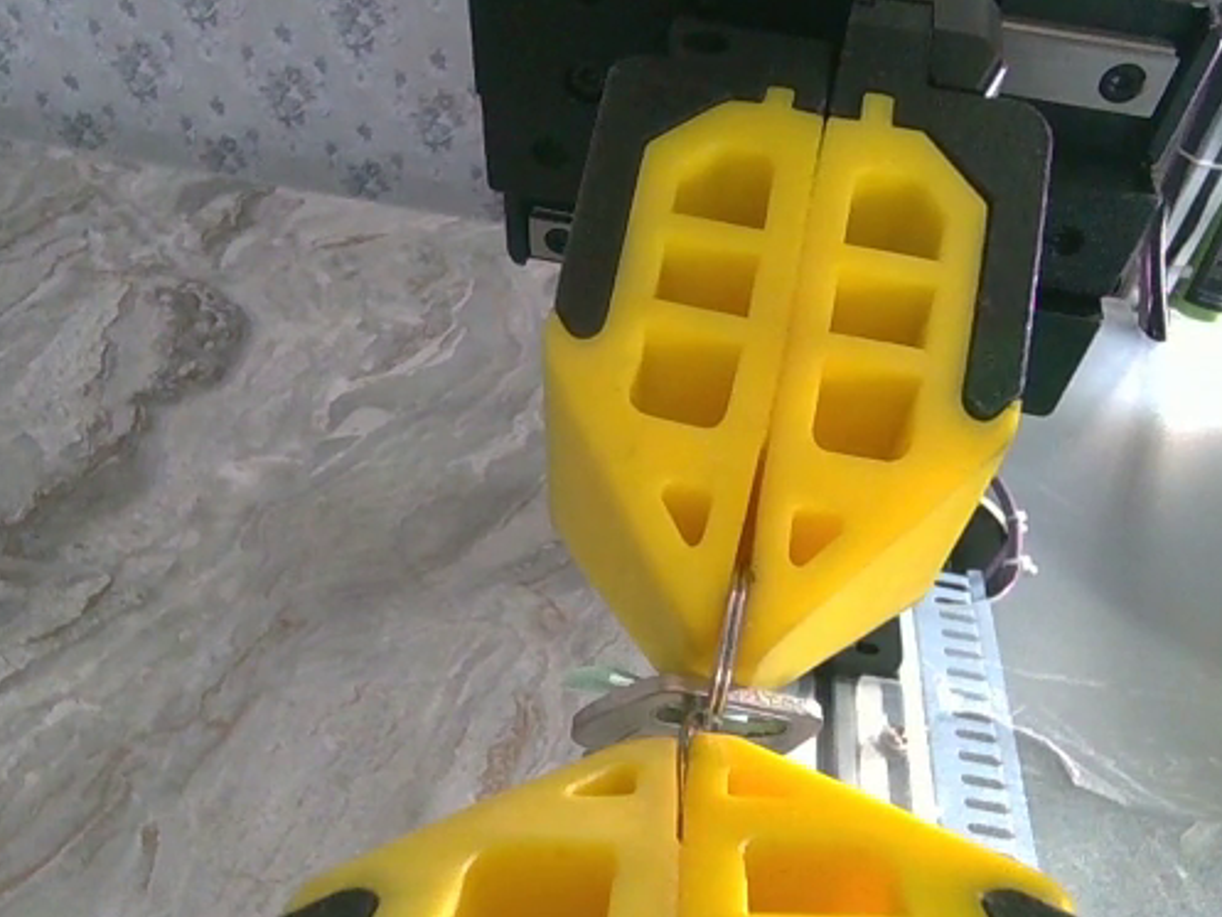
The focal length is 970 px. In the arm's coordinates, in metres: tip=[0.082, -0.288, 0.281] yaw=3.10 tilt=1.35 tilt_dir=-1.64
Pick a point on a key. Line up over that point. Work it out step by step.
Key: pixel (652, 706)
Where the gripper would land: below the image
Error right in the image ≈ -0.002 m
Error up in the image ≈ 0.009 m
Image right, in the arm's axes = (cos(yaw), sin(yaw)) = (cos(3.10), sin(3.10)) = (-0.999, 0.042)
Image up, in the arm's axes = (-sin(yaw), cos(yaw)) = (-0.042, -0.999)
Move = error right × image right + error up × image up = -0.002 × (-0.999, 0.042) + 0.009 × (-0.042, -0.999) = (0.002, -0.009) m
New position = tip + move = (0.082, -0.288) + (0.002, -0.009) = (0.084, -0.297) m
Length of the move = √(0.002² + (-0.009)²) = 0.009 m
Lined up already (within 0.02 m)? 0.009 < 0.02, so yes
